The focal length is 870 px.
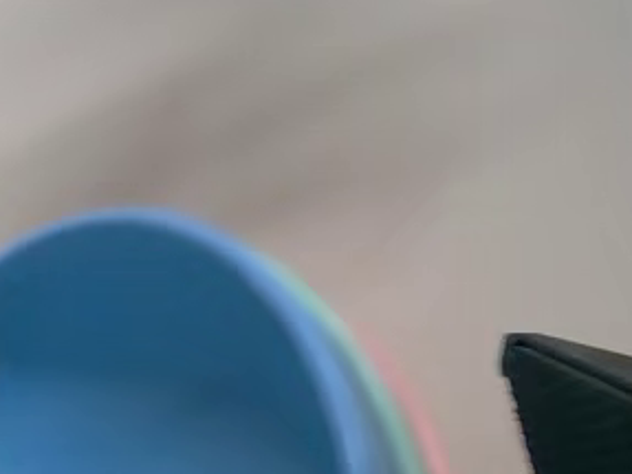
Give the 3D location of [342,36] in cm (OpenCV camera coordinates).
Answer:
(0.8, -6.6, 29.4)

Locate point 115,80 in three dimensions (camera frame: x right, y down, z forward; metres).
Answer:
(-0.076, -0.060, 0.326)

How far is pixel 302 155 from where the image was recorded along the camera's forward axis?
275 millimetres

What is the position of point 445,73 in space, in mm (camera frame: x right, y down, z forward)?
(38, -48, 271)

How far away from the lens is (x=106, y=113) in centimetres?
31.8

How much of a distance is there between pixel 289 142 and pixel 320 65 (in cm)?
3.0

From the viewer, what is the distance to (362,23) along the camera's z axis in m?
0.294

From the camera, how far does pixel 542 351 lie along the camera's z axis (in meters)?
0.101

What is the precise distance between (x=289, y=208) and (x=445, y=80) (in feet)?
0.195

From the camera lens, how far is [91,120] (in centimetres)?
32.1

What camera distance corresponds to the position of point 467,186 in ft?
0.813

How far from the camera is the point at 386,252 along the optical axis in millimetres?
244

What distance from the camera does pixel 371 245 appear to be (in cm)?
24.7

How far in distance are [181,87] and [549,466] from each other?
0.238 meters

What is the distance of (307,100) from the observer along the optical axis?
0.285 metres
